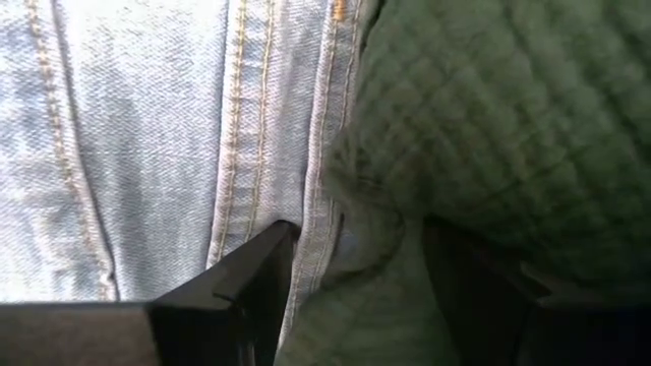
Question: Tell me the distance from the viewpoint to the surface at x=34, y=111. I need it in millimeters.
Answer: Around 78 millimeters.

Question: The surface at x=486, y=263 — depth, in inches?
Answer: Around 2.8 inches.

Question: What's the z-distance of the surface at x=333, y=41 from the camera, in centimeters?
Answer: Around 9.0 centimeters.

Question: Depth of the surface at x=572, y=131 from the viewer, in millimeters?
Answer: Around 66 millimeters.

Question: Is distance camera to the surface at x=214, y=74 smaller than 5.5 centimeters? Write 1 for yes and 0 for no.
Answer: 0

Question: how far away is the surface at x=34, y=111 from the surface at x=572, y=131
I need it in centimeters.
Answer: Around 12.0 centimeters.

